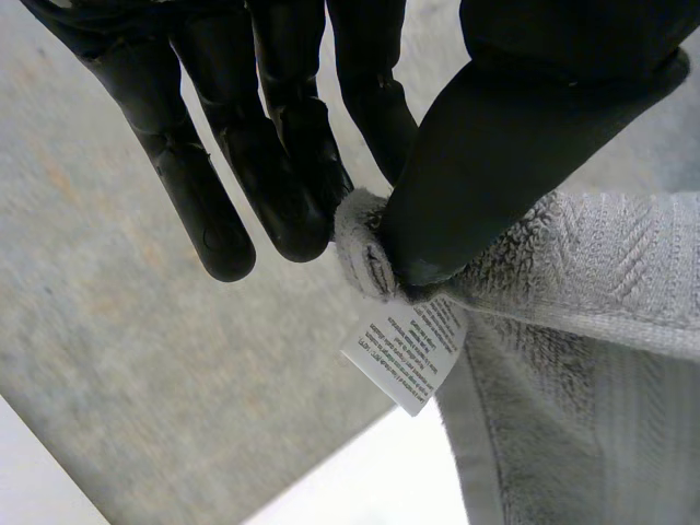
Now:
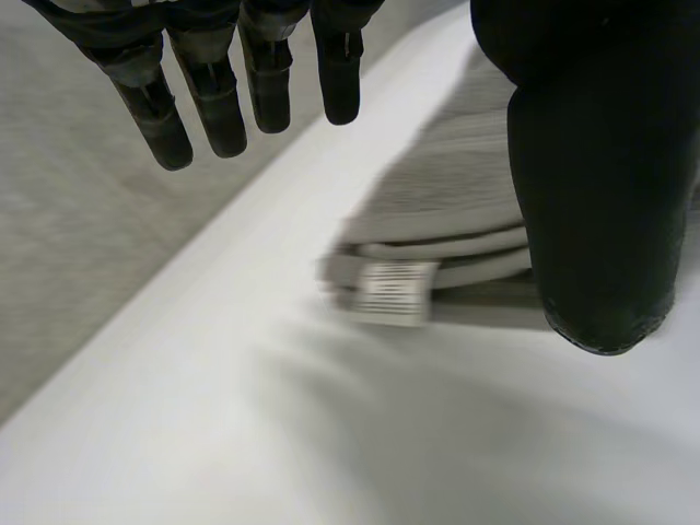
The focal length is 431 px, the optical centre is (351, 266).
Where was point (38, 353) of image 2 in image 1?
[338, 427]
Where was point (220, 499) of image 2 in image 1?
out of view
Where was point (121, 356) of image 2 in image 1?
[415, 460]
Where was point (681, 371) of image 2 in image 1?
out of view
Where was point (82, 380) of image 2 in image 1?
[379, 466]
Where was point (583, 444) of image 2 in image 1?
out of view
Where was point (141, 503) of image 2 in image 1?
out of view
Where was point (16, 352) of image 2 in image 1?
[326, 423]
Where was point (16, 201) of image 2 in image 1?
[353, 319]
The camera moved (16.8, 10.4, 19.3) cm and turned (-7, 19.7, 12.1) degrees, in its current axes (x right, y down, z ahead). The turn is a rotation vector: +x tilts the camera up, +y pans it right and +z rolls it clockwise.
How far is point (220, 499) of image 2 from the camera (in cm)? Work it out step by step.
Same point in image 1: out of view, so can't triangulate
Depth ≈ 21.6 cm
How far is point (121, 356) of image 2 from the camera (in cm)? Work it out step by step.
Same point in image 1: (415, 460)
Lens distortion: small
Corrected for the turn = (415, 460) rotated by (7, -19.7, -12.1) degrees = (299, 397)
Shift in x = 299 − 121 = 178 px
Pixels from centre = 299 − 351 = -52 px
Depth = (focal length × move right − pixels from centre × move ahead) ÷ shift = (431 × 16.8 − (-52) × 19.3) ÷ 178 = (7240.8 − (-1003.6)) ÷ 178 = 8244.4 ÷ 178 = 46.3 cm
